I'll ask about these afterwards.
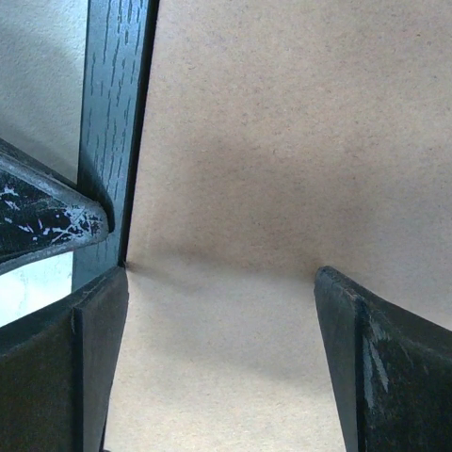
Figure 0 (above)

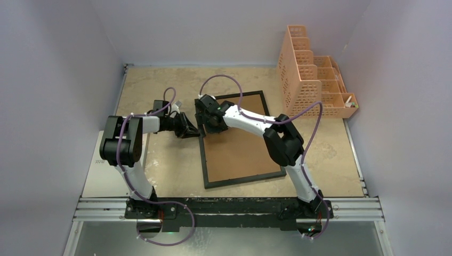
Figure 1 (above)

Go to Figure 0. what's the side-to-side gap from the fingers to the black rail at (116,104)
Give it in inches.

1.5 inches to the left.

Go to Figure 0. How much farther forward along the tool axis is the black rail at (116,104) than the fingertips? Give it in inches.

1.7 inches or so.

